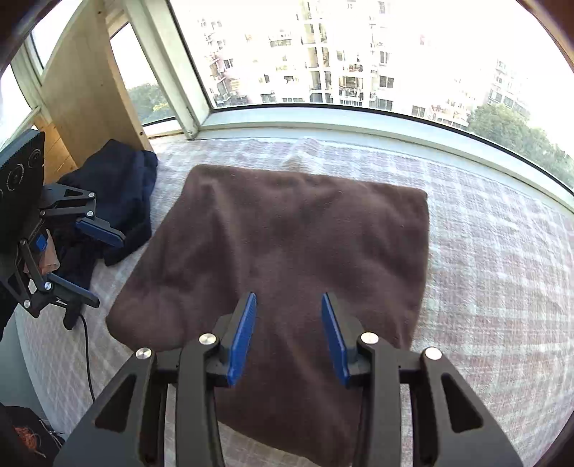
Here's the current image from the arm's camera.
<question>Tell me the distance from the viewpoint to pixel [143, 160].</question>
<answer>12 inches</answer>
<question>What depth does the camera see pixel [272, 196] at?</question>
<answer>8 inches</answer>
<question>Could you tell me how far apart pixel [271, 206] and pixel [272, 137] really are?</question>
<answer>7 inches</answer>
